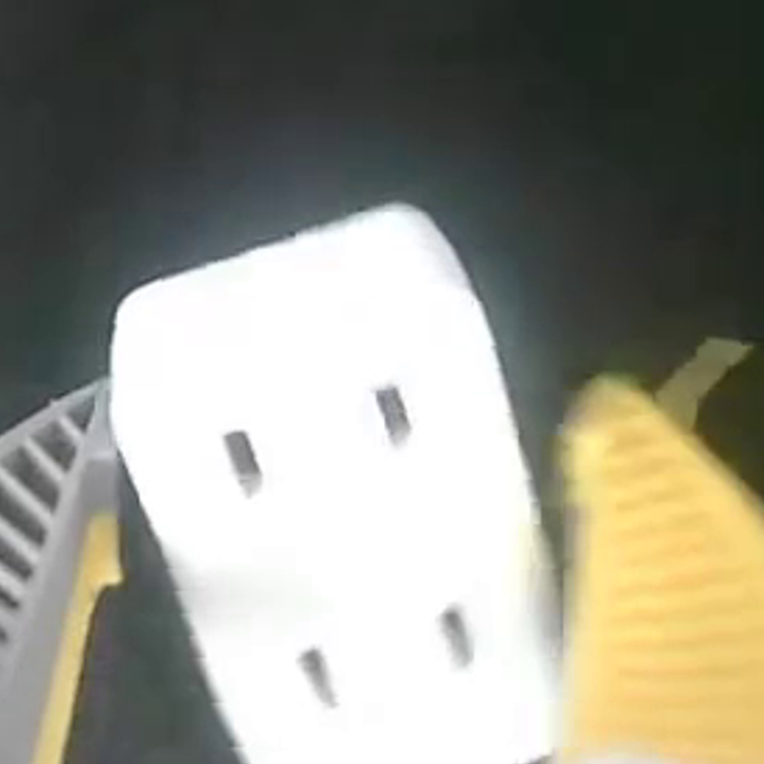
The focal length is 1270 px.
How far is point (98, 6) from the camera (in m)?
0.10
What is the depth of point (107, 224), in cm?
11.0
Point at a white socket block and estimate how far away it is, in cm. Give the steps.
Location: (310, 416)
Opposite edges: (176, 584), (526, 468)
Apparent size = √((526 − 176)² + (584 − 468)²) = 369 px
Actual size ≈ 3.2 cm
Depth = focal length × actual size ÷ apparent size = 1270 × 3.2 ÷ 369 = 11.0 cm
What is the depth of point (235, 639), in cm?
11.1
